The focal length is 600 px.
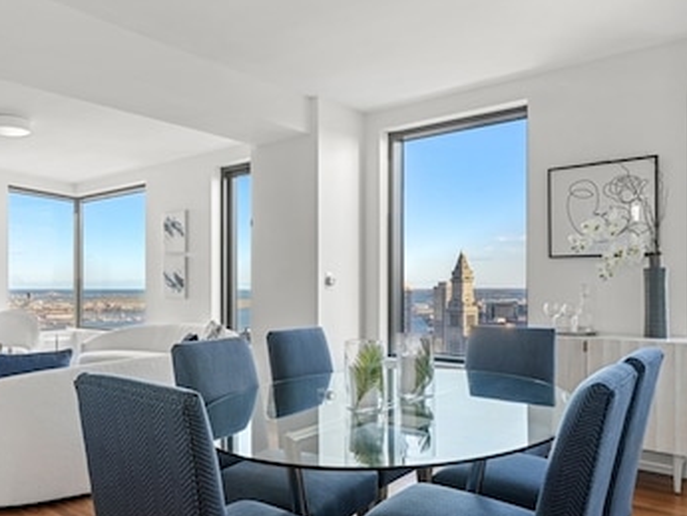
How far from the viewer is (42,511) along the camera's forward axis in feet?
9.24

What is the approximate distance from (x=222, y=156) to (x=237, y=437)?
4685 millimetres

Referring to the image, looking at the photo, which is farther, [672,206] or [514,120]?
[514,120]

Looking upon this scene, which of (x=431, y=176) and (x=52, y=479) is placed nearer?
(x=52, y=479)

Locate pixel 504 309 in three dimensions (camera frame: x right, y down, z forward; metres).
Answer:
(1.14, 0.39, 4.72)

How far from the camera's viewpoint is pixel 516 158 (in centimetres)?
474

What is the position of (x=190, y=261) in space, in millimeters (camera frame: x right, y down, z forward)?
(-1684, 45, 6399)

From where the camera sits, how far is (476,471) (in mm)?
2224

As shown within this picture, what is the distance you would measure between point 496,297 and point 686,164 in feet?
4.63

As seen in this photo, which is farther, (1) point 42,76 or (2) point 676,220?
(2) point 676,220

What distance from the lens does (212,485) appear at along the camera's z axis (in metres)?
1.17

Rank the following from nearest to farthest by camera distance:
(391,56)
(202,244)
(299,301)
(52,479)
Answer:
1. (52,479)
2. (391,56)
3. (299,301)
4. (202,244)

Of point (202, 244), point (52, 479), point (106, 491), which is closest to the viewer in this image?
point (106, 491)

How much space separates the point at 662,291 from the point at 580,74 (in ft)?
4.84

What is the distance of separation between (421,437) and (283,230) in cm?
301

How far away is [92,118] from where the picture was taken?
16.1 feet

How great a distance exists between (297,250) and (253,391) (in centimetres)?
214

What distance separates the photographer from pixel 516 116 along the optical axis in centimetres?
471

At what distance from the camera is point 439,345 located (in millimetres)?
4975

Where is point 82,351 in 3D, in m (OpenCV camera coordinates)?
(-2.68, 0.96, 5.80)

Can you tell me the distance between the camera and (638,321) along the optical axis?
406cm

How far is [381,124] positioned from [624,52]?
1.68 metres

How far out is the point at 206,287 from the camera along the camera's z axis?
6.24 metres
